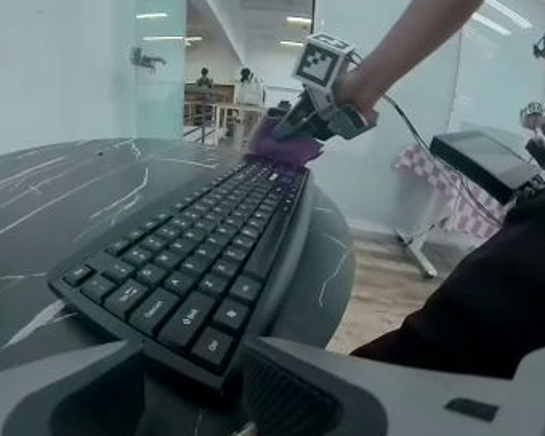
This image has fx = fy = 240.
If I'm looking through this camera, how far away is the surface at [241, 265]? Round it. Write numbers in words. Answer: Seventeen centimetres.
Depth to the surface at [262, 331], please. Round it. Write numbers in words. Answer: Thirteen centimetres.
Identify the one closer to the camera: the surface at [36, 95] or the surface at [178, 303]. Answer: The surface at [178, 303].
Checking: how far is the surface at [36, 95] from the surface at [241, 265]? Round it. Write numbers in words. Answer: Eighty-two centimetres.
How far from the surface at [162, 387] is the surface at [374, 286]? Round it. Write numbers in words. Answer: One hundred fifty-one centimetres.
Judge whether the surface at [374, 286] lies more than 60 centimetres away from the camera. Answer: Yes.
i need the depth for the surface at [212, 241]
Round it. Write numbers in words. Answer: Nineteen centimetres.
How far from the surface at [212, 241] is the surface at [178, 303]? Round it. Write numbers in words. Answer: Seven centimetres.
